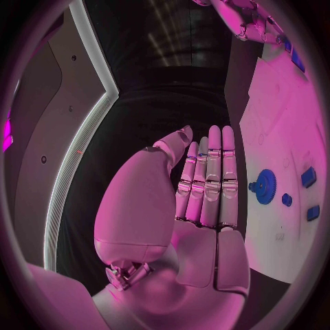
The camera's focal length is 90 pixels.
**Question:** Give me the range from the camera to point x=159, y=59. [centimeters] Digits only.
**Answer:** 93.7

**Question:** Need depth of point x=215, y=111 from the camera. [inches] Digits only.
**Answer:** 36.3

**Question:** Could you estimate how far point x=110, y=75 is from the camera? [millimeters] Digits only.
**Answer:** 1159

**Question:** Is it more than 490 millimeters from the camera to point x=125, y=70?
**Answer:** yes

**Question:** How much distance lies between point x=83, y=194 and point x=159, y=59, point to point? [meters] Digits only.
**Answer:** 1.687

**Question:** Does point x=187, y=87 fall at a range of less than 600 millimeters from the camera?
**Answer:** no

